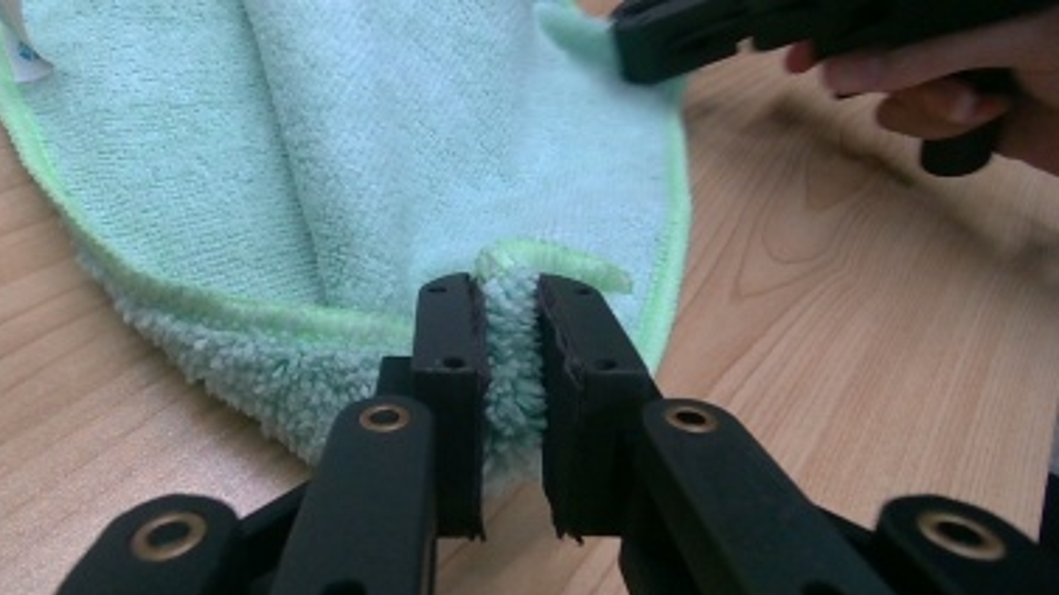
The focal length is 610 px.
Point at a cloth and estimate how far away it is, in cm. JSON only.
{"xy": [332, 155], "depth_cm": 14.3}
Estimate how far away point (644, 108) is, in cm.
21.6
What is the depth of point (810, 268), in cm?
20.3
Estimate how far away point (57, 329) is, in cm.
11.9
